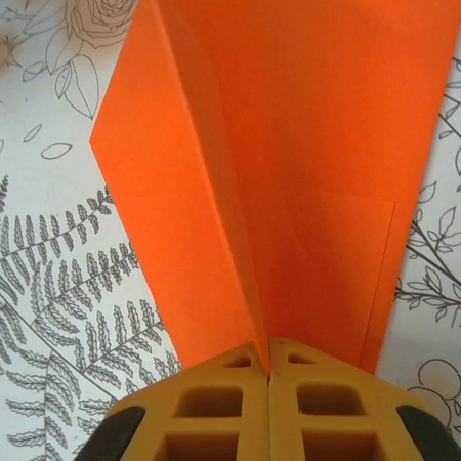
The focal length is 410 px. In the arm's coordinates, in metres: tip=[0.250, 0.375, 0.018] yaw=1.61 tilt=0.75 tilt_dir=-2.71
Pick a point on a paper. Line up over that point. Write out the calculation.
Paper: at (318, 123)
Going straight down, the gripper lands at: (275, 359)
Gap right in the image ≈ 0.013 m
Gap up in the image ≈ 0.057 m
Image right, in the arm's axes = (cos(yaw), sin(yaw)) = (cos(1.61), sin(1.61)) = (-0.039, 0.999)
Image up, in the arm's axes = (-sin(yaw), cos(yaw)) = (-0.999, -0.039)
Move = gap right × image right + gap up × image up = 0.013 × (-0.039, 0.999) + 0.057 × (-0.999, -0.039) = (-0.057, 0.011) m
Target = tip + move = (0.250, 0.375) + (-0.057, 0.011) = (0.193, 0.386) m
Distance to move = √((-0.057)² + 0.011²) = 0.058 m
Already lined up (within 0.02 m)? 0.058 ≥ 0.02, so no
